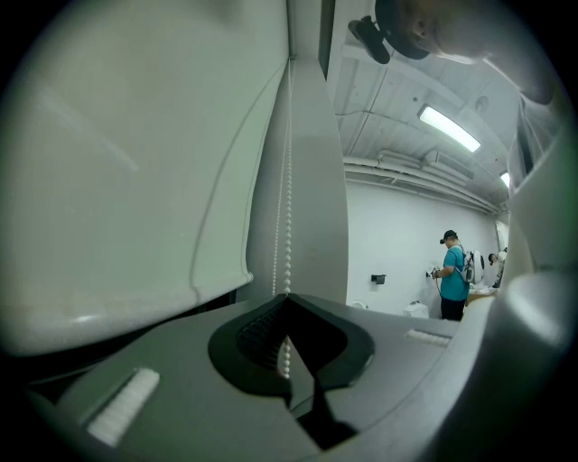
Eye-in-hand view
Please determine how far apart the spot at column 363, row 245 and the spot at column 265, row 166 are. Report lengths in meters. About 1.97 m, straight-line.
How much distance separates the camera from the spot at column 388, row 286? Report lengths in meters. The spot at column 388, row 286 sits about 1.69 m away.
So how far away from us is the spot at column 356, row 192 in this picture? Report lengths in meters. Looks like 2.05 m.
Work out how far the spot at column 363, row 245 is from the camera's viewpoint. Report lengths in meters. Close to 1.86 m.
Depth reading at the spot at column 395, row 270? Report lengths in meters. The camera is 1.74 m from the spot at column 395, row 270.
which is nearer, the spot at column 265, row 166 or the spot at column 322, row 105 Pretty sure it's the spot at column 265, row 166.
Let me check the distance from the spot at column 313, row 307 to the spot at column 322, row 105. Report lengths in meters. About 0.61 m, straight-line.
